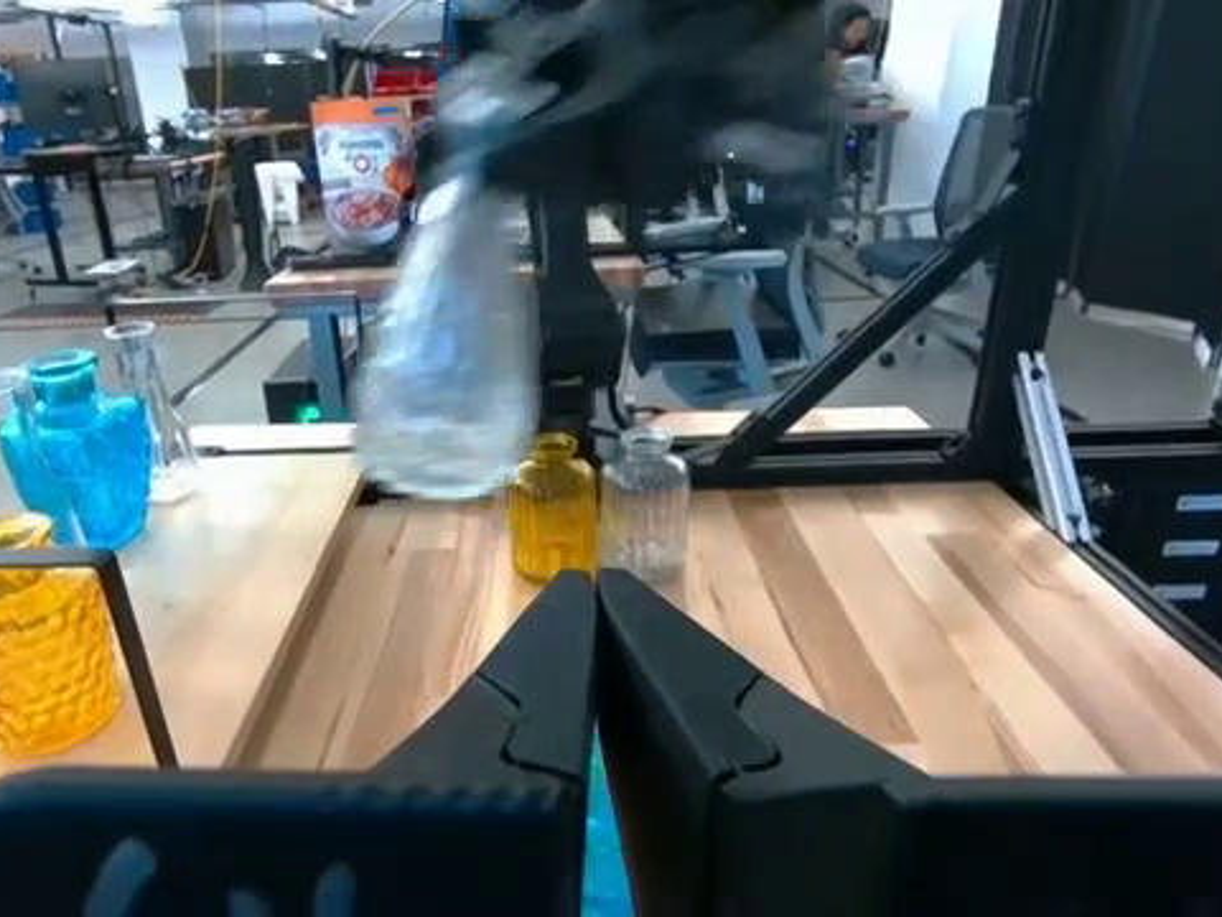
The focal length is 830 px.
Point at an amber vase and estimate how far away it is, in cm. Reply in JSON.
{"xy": [551, 492], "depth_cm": 56.7}
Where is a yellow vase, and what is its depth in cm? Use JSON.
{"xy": [19, 622], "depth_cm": 36.5}
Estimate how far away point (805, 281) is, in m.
2.036
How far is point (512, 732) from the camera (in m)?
0.063
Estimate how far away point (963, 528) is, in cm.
62.4
